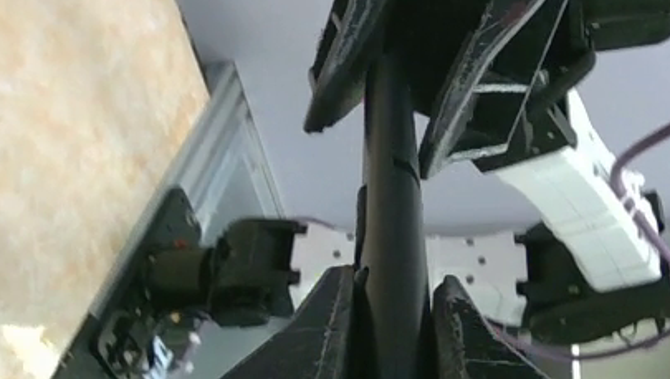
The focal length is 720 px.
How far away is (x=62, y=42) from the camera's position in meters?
0.572

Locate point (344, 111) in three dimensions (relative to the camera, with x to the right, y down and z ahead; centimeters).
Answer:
(0.4, -2.4, 22.4)

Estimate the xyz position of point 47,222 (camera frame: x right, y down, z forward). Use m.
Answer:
(-0.212, 0.025, 0.547)

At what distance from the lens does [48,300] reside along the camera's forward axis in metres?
0.543

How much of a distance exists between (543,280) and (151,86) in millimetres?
408

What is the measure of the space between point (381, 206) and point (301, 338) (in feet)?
0.137

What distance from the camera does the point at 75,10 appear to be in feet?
1.943

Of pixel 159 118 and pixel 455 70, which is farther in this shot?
pixel 159 118

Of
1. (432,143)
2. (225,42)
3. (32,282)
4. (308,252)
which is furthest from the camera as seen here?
(225,42)

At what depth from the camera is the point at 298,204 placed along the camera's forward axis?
1.010 metres

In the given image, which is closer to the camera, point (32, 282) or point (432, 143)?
point (432, 143)

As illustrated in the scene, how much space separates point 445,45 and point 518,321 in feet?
1.190

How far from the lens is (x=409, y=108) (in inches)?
7.08

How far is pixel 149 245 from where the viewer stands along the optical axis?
2.194ft

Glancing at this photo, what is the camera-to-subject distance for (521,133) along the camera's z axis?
38.1cm

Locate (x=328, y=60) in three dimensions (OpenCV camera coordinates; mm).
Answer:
(-1, -38, 211)

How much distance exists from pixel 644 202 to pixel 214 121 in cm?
48.9

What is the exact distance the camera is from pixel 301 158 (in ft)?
3.140

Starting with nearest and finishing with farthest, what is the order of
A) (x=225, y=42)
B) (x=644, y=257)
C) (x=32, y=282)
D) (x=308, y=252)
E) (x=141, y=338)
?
(x=644, y=257), (x=32, y=282), (x=308, y=252), (x=141, y=338), (x=225, y=42)

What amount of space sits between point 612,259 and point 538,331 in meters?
0.096

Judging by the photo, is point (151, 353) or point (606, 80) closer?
point (151, 353)

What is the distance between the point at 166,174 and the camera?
0.723 metres

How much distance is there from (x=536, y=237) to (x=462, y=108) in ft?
1.318
